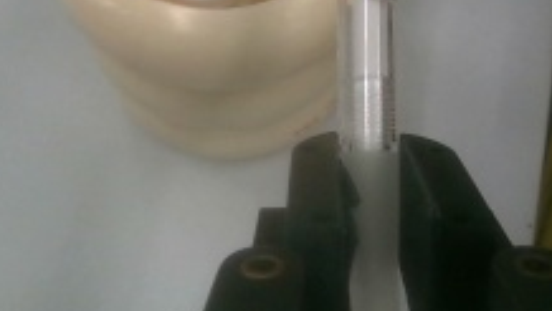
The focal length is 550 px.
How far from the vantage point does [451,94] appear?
25.2 cm

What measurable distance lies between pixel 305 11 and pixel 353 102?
69 millimetres

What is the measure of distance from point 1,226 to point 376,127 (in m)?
0.19

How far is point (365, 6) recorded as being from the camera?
0.09m

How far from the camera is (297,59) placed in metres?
0.16

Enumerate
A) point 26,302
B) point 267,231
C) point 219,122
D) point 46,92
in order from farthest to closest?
point 46,92 > point 26,302 > point 219,122 > point 267,231

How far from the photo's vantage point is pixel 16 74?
247 mm

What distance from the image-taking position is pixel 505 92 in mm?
253

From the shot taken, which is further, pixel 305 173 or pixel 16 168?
pixel 16 168

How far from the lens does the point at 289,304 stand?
0.06 m

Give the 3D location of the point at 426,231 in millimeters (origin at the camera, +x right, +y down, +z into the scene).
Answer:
(22, 11, 78)

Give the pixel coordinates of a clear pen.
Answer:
[368,84]

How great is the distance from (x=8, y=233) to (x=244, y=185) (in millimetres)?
95

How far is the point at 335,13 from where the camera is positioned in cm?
15.6

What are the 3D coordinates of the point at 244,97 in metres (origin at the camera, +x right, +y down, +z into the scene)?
(-0.010, -0.019, 0.182)

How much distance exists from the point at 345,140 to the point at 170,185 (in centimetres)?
15.3

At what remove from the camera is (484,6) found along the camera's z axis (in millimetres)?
268
